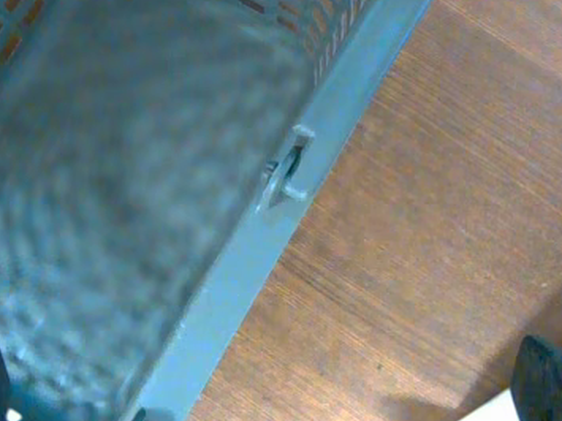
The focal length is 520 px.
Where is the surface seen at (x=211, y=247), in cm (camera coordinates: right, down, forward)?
(-5.5, 2.9, 40.6)

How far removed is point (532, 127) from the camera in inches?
17.51

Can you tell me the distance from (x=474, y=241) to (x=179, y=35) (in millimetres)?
299

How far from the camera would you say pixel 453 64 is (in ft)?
1.480

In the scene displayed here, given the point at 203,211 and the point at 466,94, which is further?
the point at 466,94

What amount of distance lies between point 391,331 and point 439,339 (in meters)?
0.039

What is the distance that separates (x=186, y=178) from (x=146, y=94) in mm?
77

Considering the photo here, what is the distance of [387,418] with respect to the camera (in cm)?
42.7

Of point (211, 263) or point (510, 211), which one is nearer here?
point (211, 263)

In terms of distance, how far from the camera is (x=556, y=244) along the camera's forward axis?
0.436 metres

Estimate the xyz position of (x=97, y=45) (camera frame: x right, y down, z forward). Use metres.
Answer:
(-0.153, -0.138, 0.416)

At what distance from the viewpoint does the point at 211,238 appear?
0.407 metres

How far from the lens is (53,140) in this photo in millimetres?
412

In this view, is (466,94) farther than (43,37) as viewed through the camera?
Yes

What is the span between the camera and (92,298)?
0.407m

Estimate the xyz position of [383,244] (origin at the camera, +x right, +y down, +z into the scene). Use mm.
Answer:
(86, 28, 439)

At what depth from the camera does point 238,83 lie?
1.351 feet

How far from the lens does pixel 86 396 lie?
1.321ft

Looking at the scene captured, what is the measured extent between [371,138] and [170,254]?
0.643ft

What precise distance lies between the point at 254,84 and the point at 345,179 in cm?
11.2

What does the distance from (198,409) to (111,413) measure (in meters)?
0.069
